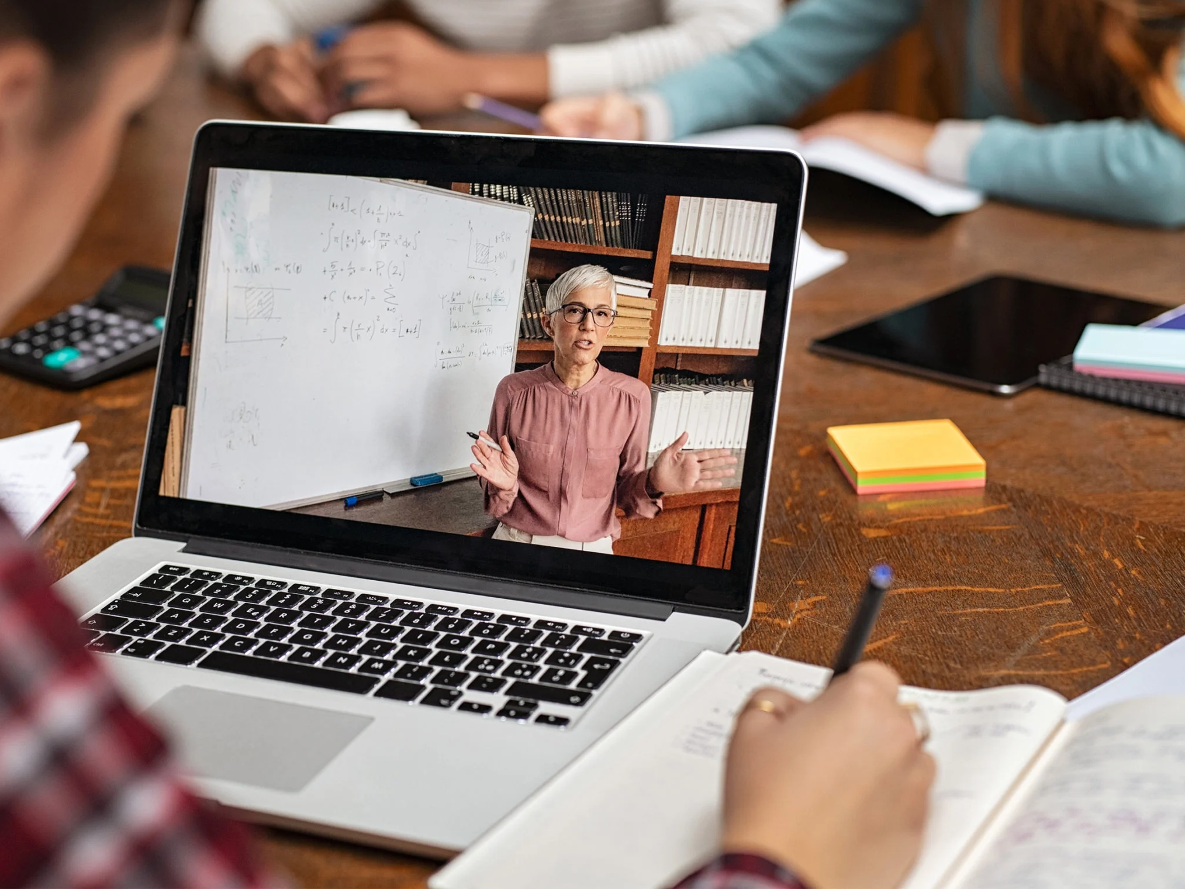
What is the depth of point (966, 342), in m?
1.06
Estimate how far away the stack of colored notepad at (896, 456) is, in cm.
83.5
